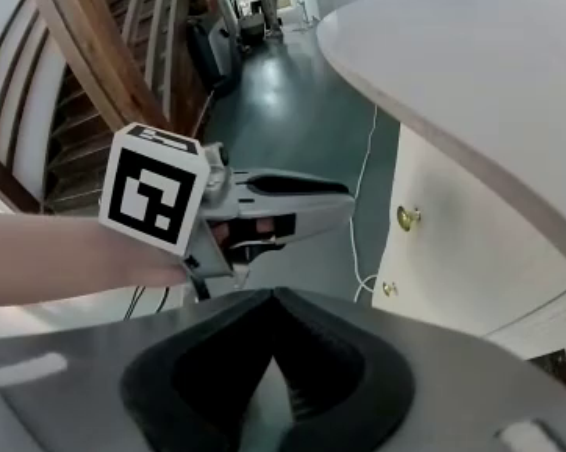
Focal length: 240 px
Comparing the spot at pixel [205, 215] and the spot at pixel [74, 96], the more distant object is the spot at pixel [74, 96].
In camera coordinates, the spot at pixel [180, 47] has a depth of 4.4 feet.
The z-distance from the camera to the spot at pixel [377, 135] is 3.9 feet.
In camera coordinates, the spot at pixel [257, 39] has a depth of 9.4 feet.
